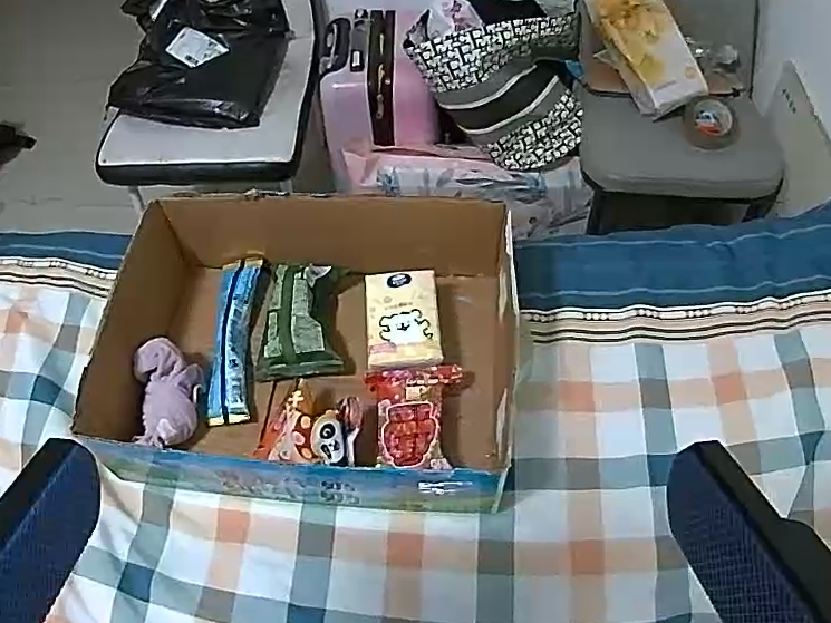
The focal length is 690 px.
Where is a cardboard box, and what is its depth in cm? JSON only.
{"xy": [119, 318], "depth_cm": 58.7}
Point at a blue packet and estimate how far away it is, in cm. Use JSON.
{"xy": [233, 346], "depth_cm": 63.1}
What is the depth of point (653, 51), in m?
1.219
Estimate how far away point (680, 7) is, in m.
1.270
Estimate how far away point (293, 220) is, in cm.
65.1
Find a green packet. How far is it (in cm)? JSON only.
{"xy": [298, 323], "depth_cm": 63.0}
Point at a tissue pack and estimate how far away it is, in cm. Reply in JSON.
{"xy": [404, 323], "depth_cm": 60.1}
